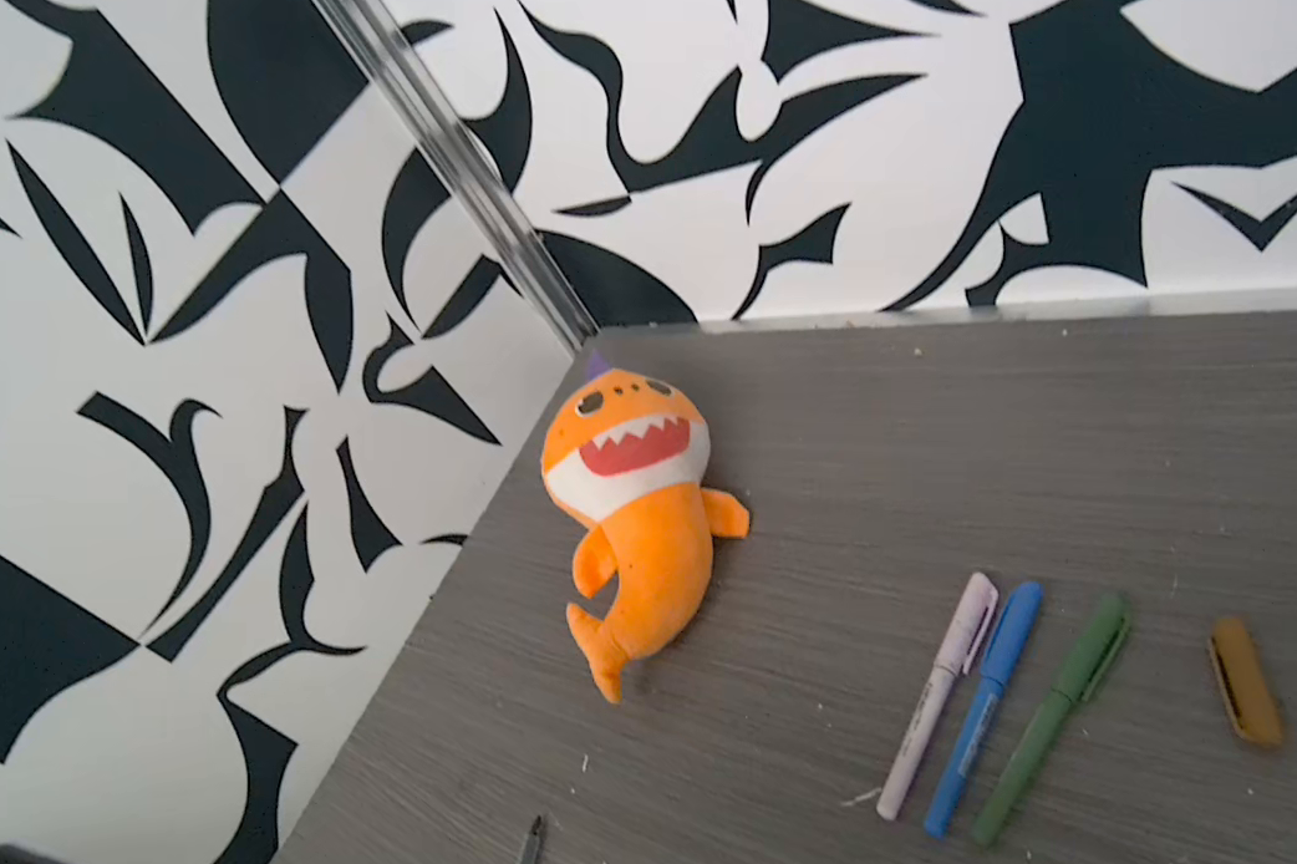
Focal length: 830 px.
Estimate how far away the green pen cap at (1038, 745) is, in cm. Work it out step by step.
Physical size ≈ 13.8 cm
Endpoints: (979, 845), (1124, 601)
Apparent size = √((1124 - 979)² + (845 - 601)²) = 284 px
Distance from the camera = focal length · physical size / apparent size = 830 · 13.8 / 284 = 40.3 cm
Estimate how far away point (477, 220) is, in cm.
82.5
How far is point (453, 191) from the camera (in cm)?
80.2
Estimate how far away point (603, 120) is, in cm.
68.6
